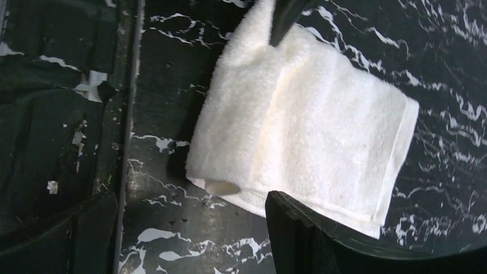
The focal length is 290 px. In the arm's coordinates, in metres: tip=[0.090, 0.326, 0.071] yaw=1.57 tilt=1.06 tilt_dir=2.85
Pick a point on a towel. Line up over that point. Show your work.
Towel: pixel (304, 127)
Where the gripper would land: (154, 196)
Offset right in the image ~ 0.125 m
Offset up in the image ~ 0.057 m
Image right, in the arm's axes = (cos(yaw), sin(yaw)) = (cos(1.57), sin(1.57)) = (0.001, 1.000)
Image up, in the arm's axes = (-sin(yaw), cos(yaw)) = (-1.000, 0.001)
Move = offset right * image right + offset up * image up = 0.125 * (0.001, 1.000) + 0.057 * (-1.000, 0.001) = (-0.057, 0.125) m
New position = tip + move = (0.090, 0.326) + (-0.057, 0.125) = (0.033, 0.451) m
Distance to move = sqrt((-0.057)**2 + 0.125**2) = 0.137 m
Lined up before the move (within 0.02 m)? 0.137 >= 0.02, so no
